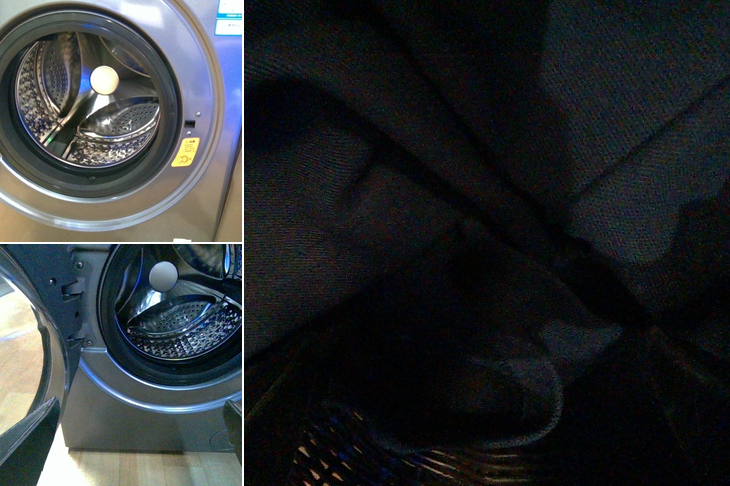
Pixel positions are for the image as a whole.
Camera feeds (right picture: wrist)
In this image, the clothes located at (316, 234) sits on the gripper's left.
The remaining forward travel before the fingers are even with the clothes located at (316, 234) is 0.6 cm.
